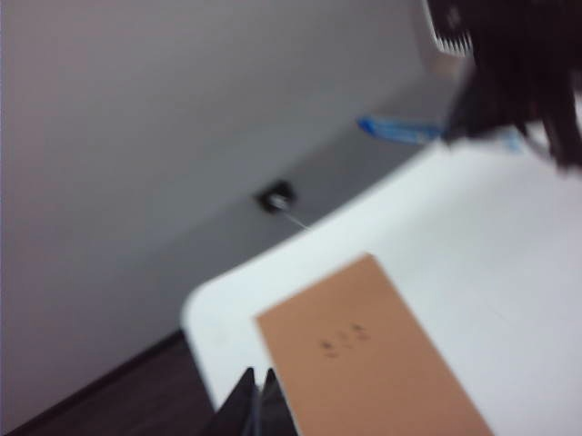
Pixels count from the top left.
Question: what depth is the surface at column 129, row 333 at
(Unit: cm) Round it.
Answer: 119 cm.

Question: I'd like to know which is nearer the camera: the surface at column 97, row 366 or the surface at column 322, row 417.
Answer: The surface at column 322, row 417.

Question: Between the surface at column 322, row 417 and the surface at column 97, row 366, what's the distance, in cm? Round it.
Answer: 102 cm.

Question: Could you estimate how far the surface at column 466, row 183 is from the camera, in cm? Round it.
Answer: 55 cm.

